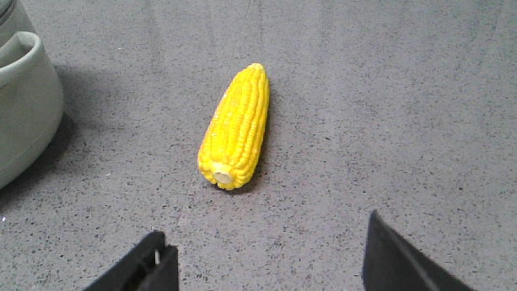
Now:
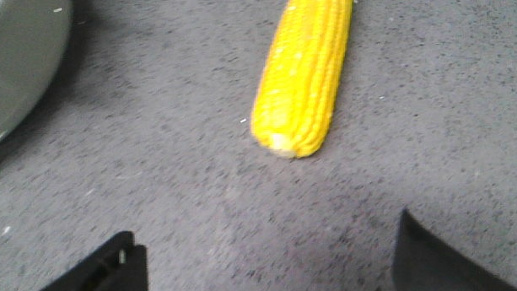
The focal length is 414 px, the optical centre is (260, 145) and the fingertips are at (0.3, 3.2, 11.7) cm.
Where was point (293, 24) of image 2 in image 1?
[225, 101]
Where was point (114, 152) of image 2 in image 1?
[86, 202]
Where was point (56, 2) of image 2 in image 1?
[54, 95]
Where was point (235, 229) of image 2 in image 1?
[186, 245]
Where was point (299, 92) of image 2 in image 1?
[231, 133]
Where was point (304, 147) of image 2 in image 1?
[238, 173]
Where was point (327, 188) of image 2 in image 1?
[261, 211]
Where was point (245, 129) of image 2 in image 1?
[195, 179]
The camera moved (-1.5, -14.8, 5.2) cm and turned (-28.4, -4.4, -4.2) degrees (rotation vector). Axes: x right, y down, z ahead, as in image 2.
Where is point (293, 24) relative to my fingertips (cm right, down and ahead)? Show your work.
Same point in image 1: (225, 101)
Lens distortion: small
Corrected for the turn = (225, 101) rotated by (28.4, 4.4, 4.2) degrees = (266, -140)
Shift in y = -140 - 24 = -164 px
Pixels from centre = -140 - 145 = -285 px
Depth = (focal length * move down - pixels from centre * move ahead) / shift = (414 * (-14.8) - (-285) * 5.2) / (-164) = (-6127.2 - (-1482)) / (-164) = -4645.2 / (-164) = 28.3 cm
Right of the camera = (x - centre x) * depth / focal length = (293 - 260) * 28.3 / 414 = 2.3 cm
Down from the camera = (y - centre y) * depth / focal length = (24 - 145) * 28.3 / 414 = -8.3 cm
From the fingertips = (right, down, depth) - fingertips = (2.3, -8.3, 28.3) - (0.3, 3.2, 11.7) = (2.0, -11.5, 16.6) cm
Between the fingers? no
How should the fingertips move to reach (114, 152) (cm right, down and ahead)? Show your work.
Same point in image 1: (86, 202)
Lens distortion: small
Corrected for the turn = (86, 202) rotated by (28.4, 4.4, 4.2) degrees = (117, -22)
Shift in y = -22 - 152 = -174 px
Pixels from centre = -22 - 145 = -167 px
Depth = (focal length * move down - pixels from centre * move ahead) / shift = (414 * (-14.8) - (-167) * 5.2) / (-174) = (-6127.2 - (-868.4)) / (-174) = -5258.8 / (-174) = 30.2 cm
Right of the camera = (x - centre x) * depth / focal length = (114 - 260) * 30.2 / 414 = -10.7 cm
Down from the camera = (y - centre y) * depth / focal length = (152 - 145) * 30.2 / 414 = 0.5 cm
From the fingertips = (right, down, depth) - fingertips = (-10.7, 0.5, 30.2) - (0.3, 3.2, 11.7) = (-11.0, -2.7, 18.5) cm
Between the fingers? no
